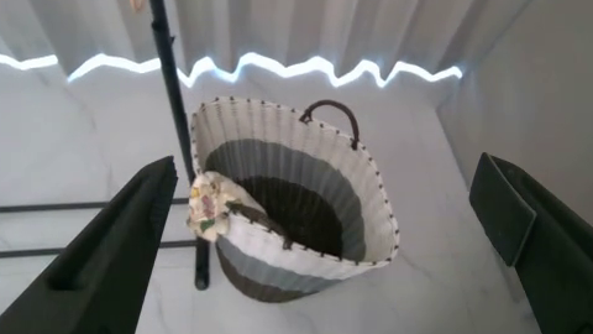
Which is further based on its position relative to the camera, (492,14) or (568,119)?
(492,14)

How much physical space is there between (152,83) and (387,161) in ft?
2.955

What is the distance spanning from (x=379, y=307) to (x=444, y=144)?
666 mm

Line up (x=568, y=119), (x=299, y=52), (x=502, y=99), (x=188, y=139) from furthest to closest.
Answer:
(x=299, y=52) → (x=502, y=99) → (x=568, y=119) → (x=188, y=139)

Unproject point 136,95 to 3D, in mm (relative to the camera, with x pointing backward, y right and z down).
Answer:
(-1447, -576, -256)

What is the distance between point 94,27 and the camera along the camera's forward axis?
1.329 meters

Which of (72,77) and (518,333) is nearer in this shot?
(518,333)

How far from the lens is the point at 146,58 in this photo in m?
1.460

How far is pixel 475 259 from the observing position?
1.270 meters

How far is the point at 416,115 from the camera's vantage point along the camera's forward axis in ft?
5.014

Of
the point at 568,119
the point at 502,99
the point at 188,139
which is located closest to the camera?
the point at 188,139

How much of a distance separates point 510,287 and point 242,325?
0.828 m

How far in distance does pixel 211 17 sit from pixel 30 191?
31.06 inches

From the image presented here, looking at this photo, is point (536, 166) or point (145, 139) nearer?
point (536, 166)

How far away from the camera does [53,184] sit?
1.245 m

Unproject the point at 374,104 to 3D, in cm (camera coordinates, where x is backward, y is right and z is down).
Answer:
(-153.0, 29.9, -23.7)

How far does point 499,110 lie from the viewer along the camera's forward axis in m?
1.326

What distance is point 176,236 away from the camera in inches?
47.22

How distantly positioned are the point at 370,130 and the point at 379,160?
12.4cm

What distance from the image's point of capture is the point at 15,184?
1229 mm

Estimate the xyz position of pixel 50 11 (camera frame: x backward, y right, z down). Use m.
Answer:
(-1.243, -0.765, -0.482)

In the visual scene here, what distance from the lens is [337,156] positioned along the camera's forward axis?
3.221ft

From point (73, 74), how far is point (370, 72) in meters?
1.110
